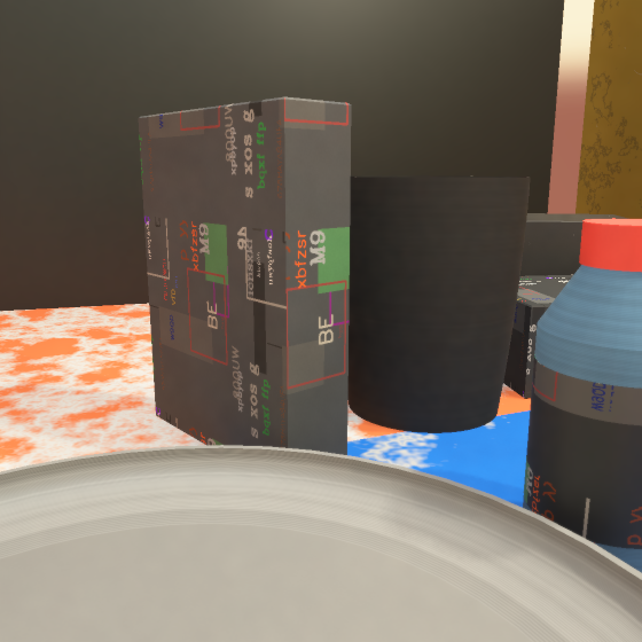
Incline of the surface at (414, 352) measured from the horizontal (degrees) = 85
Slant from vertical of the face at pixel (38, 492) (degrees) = 51
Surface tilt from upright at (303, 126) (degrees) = 0
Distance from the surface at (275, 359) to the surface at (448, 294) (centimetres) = 9.2
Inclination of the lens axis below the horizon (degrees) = 13
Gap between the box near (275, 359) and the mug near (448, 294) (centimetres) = 3.8
